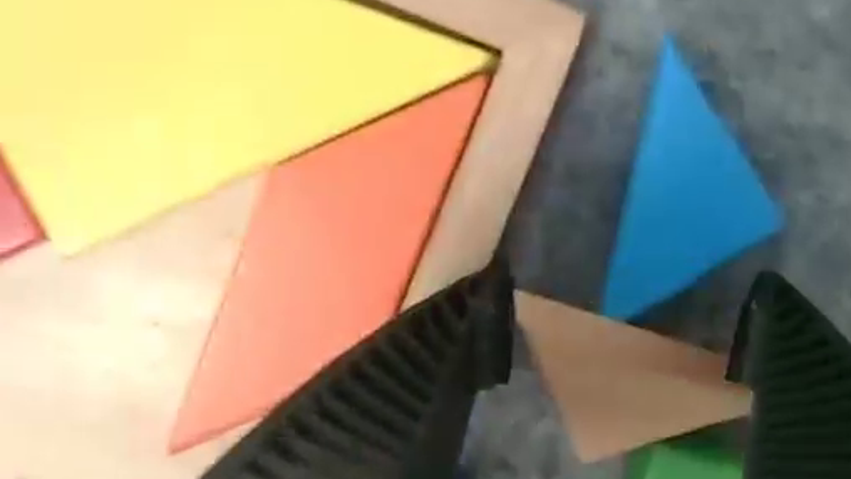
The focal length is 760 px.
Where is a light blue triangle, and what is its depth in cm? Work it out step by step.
Pixel: (685, 186)
Endpoints: (632, 175), (780, 211)
Apparent size = sqrt((780 - 632)^2 + (211 - 175)^2) = 152 px
Real size: about 2.4 cm
Depth = focal length * real size / apparent size = 760 * 2.4 / 152 = 12.0 cm
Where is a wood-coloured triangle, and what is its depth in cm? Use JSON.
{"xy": [629, 377], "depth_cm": 11.9}
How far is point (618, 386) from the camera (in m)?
0.12
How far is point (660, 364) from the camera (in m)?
0.12
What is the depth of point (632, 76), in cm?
12.3
